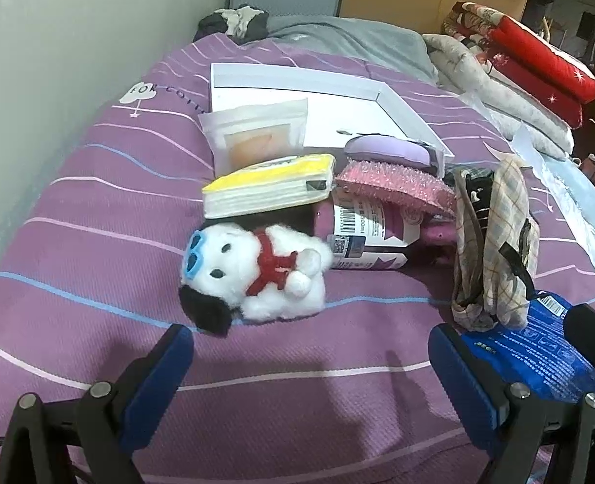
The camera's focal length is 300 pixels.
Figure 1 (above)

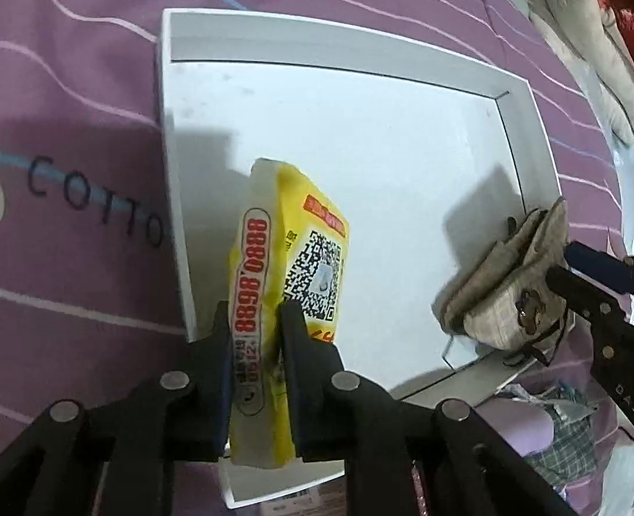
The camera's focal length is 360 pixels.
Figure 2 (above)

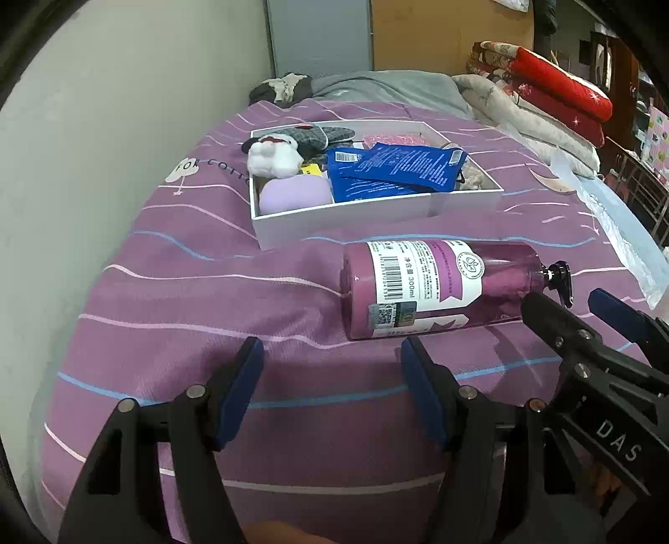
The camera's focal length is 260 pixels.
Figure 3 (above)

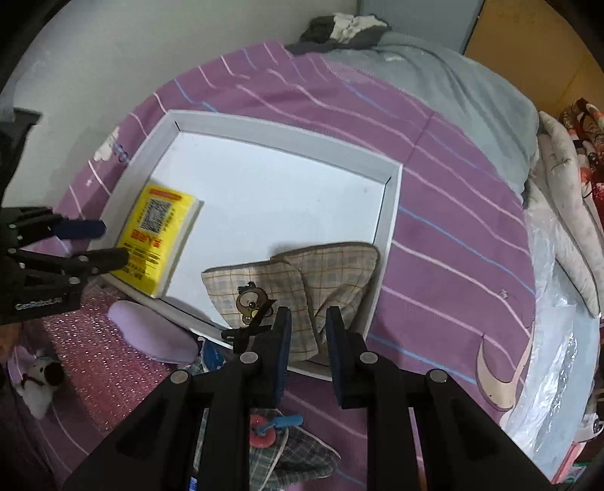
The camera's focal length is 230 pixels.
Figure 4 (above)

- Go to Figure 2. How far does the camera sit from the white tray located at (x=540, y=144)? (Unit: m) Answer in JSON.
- {"estimate_m": 0.228}
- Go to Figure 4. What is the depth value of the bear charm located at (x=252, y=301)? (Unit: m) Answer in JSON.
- {"estimate_m": 0.147}
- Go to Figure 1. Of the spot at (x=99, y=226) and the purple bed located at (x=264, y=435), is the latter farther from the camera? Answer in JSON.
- {"estimate": false}
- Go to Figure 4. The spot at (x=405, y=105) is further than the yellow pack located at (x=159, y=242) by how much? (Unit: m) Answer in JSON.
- {"estimate_m": 0.075}
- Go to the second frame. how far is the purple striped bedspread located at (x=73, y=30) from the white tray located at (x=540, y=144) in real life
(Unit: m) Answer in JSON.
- {"estimate_m": 0.302}
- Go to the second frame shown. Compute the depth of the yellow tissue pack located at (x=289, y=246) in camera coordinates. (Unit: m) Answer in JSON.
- {"estimate_m": 0.105}
